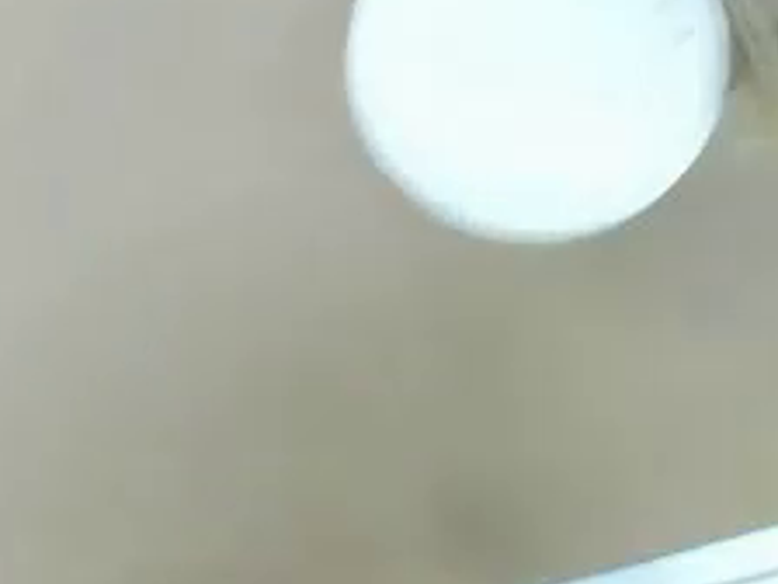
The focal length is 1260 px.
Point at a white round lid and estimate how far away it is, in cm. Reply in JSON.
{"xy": [540, 29], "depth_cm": 28.9}
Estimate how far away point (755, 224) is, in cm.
48.1
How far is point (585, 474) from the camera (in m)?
0.517
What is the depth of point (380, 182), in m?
0.479
